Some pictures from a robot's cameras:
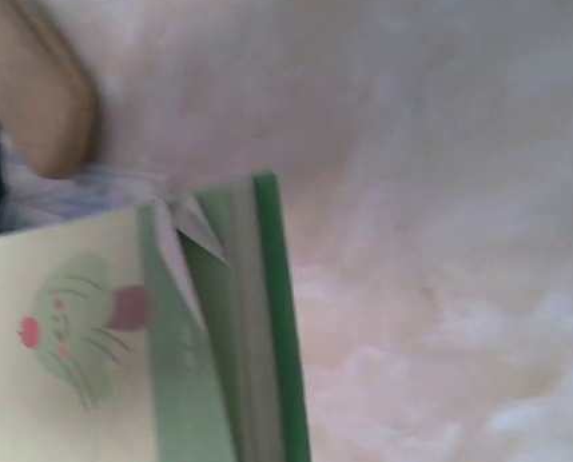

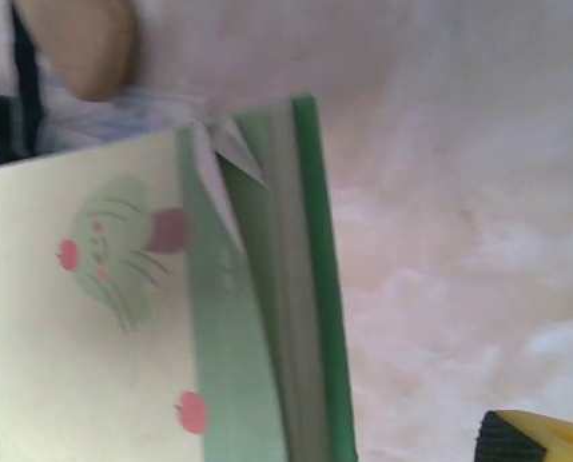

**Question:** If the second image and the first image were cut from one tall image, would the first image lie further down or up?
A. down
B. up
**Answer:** B

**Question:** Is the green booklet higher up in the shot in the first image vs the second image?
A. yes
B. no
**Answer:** B

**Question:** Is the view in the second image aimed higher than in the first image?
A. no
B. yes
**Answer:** A

